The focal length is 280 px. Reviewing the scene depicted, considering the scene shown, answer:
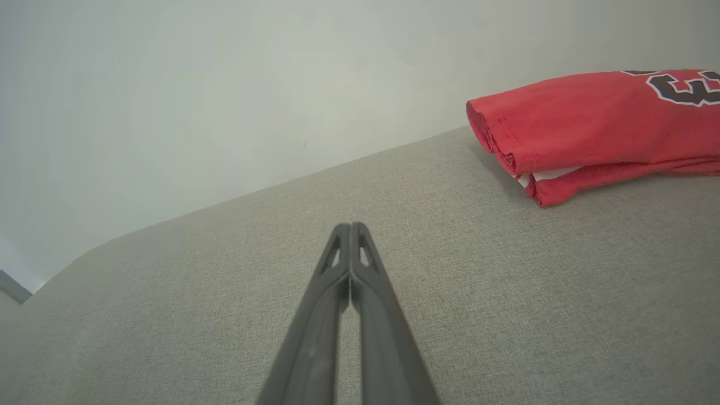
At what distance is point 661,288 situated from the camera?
0.468 ft

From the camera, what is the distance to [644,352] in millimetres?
123

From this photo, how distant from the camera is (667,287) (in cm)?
14.3

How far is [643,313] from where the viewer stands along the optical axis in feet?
0.44

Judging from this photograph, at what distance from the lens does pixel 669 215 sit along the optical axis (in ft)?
0.59
